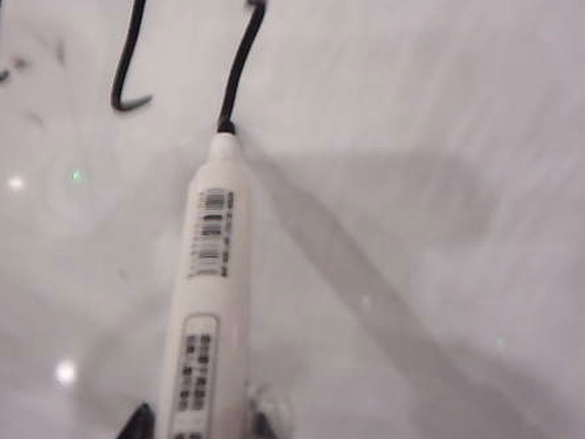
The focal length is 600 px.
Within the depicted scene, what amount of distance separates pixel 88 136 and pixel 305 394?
10.6cm

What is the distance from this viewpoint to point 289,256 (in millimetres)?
172

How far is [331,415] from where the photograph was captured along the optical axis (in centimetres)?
19.6

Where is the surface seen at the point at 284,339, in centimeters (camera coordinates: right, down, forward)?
(-0.3, 3.7, 18.7)

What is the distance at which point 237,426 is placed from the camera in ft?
0.302

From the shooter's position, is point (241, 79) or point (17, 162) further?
point (17, 162)

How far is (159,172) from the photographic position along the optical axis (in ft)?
0.557

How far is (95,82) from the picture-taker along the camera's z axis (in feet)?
0.529

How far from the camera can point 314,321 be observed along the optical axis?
18.0 cm

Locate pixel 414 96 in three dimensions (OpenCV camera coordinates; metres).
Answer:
(0.028, -0.029, 0.141)

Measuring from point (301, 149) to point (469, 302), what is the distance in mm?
60

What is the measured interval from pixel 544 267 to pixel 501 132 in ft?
0.122

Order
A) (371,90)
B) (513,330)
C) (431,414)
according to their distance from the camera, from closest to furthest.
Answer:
(371,90) < (513,330) < (431,414)

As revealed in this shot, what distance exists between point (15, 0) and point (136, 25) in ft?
0.119

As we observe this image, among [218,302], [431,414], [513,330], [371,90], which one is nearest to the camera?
[218,302]

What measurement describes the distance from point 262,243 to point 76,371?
10.0 cm

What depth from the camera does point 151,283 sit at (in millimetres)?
191

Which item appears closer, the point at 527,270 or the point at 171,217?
the point at 527,270

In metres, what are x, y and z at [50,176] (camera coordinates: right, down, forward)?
(-0.075, -0.013, 0.181)

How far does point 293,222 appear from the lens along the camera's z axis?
166 millimetres

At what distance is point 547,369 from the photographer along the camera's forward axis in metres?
0.167

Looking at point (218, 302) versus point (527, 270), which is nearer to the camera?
point (218, 302)

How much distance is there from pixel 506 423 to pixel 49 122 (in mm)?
159
